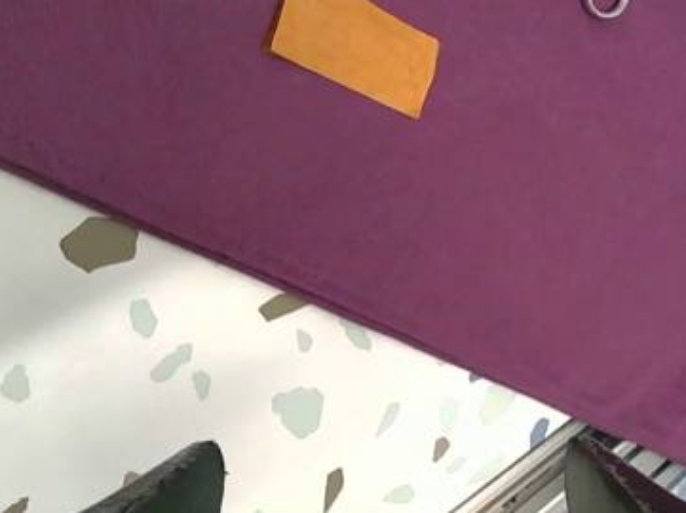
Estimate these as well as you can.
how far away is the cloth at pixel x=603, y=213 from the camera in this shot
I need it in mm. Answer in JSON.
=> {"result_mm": 315}
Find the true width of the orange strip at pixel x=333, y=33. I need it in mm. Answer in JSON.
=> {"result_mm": 25}
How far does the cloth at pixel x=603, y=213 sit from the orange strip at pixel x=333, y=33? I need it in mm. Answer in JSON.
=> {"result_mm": 151}
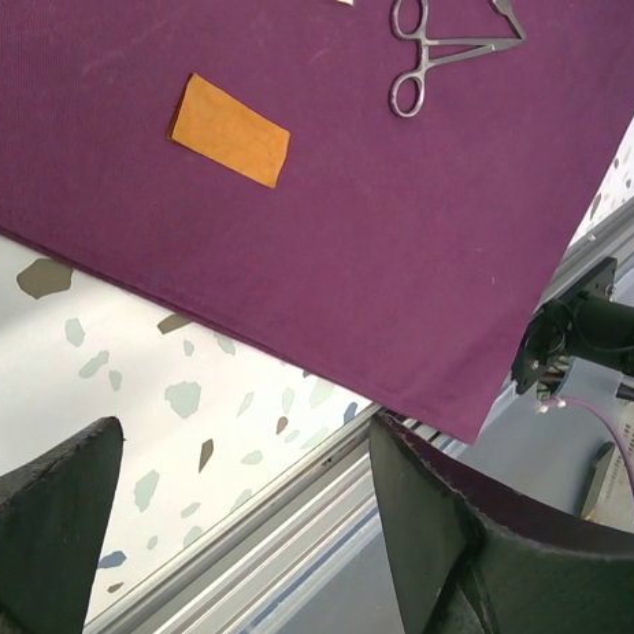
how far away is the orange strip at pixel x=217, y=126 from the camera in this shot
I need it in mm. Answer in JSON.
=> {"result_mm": 207}
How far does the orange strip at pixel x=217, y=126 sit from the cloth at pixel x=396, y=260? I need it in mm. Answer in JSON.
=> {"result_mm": 149}
